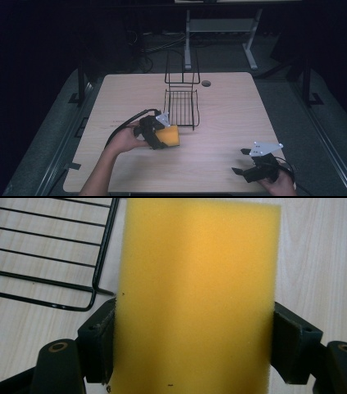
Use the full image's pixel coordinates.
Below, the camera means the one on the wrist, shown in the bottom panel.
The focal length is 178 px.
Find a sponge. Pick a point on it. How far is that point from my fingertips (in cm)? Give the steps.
Where the fingertips would meet: pixel (188, 307), depth ≈ 11.4 cm
Sponge: pixel (196, 299), depth ≈ 7.1 cm
Forward = object depth − fingertip depth = 7.1 − 11.4 = -4.3 cm
Right of the fingertips ≈ 0.0 cm
Down from the fingertips ≈ -0.6 cm
Straight-line distance = √(forward² + right² + down²) = √((-4.3)² + 0.0² + (-0.6)²) = 4.3 cm
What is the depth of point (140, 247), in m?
0.070
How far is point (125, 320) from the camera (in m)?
0.073
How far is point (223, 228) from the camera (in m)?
0.070
